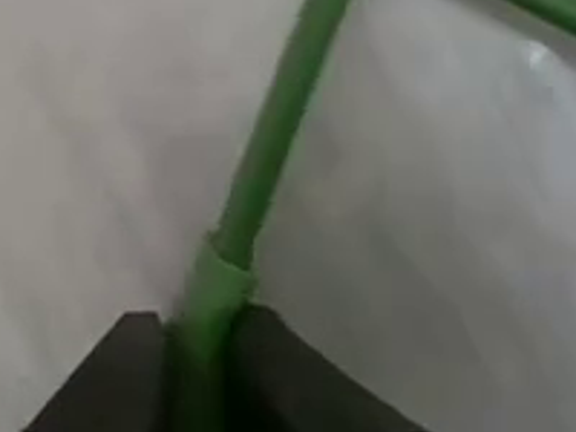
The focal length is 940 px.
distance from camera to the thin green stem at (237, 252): 11.1 cm.
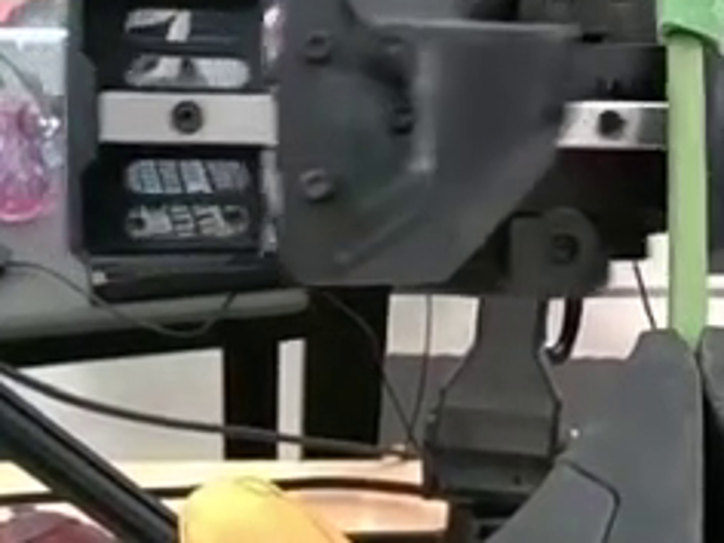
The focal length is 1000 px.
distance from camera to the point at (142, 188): 21.0 cm.
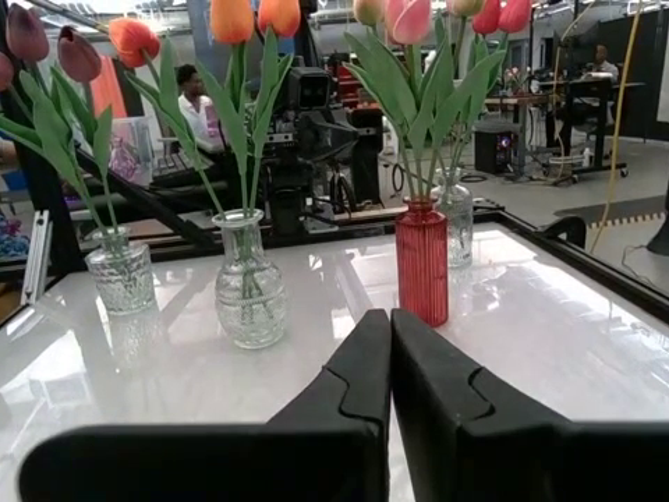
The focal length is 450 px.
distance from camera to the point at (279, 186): 73.5 cm.
